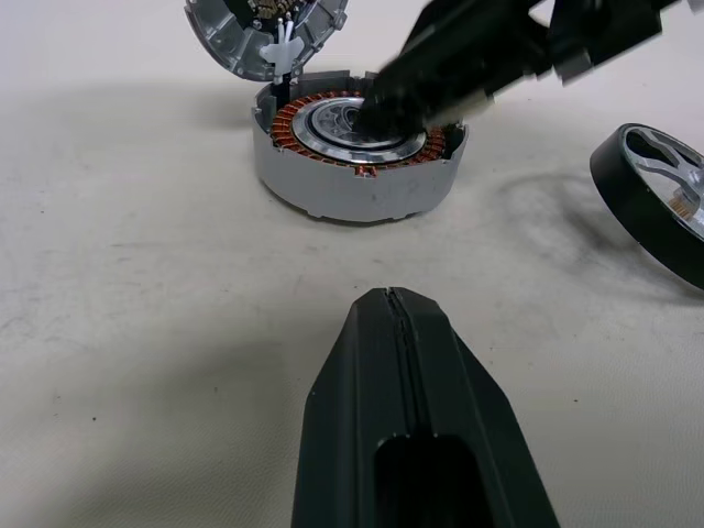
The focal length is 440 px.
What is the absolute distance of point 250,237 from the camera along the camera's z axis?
0.168 meters

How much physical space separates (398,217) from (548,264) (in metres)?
0.062

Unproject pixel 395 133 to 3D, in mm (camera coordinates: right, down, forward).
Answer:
(18, -56, 185)

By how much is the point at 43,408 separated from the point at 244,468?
0.057 meters

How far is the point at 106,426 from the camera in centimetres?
11.0

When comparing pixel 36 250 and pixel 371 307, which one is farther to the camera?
pixel 36 250

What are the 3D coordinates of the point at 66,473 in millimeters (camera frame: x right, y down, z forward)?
(-68, 50, 102)

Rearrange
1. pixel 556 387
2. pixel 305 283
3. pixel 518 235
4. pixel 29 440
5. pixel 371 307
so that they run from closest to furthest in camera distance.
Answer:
pixel 371 307 < pixel 29 440 < pixel 556 387 < pixel 305 283 < pixel 518 235

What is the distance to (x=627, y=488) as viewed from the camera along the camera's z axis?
0.360ft

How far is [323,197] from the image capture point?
168 millimetres

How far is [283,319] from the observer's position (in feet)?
0.459

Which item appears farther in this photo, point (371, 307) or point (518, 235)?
point (518, 235)

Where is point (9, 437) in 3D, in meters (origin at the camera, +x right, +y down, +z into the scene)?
(-0.086, 0.044, 0.107)

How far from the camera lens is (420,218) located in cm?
18.5

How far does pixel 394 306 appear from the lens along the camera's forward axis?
0.271 ft

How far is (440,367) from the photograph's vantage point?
0.065 metres

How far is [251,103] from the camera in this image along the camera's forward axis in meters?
0.249

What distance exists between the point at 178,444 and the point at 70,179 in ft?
0.442

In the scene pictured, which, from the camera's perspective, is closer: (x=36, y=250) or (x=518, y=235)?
(x=36, y=250)

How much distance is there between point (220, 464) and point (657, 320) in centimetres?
15.3

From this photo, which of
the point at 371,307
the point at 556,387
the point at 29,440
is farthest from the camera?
the point at 556,387

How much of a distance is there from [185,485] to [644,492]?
11.5 centimetres

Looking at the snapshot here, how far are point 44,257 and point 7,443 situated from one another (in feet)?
0.226
